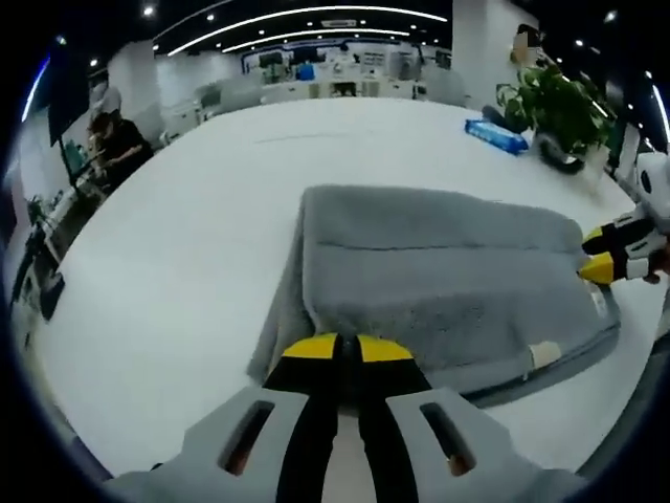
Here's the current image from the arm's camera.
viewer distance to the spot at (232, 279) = 16.4 cm
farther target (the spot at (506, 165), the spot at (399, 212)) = the spot at (506, 165)
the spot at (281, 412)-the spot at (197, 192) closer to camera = the spot at (281, 412)
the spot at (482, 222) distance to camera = 16.4 cm
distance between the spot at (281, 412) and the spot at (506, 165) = 48.6 cm
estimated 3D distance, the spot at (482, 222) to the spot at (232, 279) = 21.4 cm
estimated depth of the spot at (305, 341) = 9.9 cm
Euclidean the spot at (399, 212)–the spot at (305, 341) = 11.0 cm
